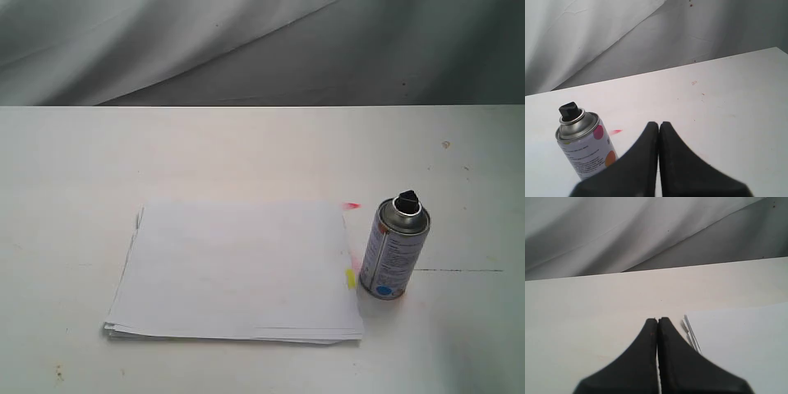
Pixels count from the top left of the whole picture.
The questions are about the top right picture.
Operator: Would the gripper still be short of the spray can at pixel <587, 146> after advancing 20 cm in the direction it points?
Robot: no
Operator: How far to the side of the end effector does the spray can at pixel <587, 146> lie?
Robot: That's 0.086 m left.
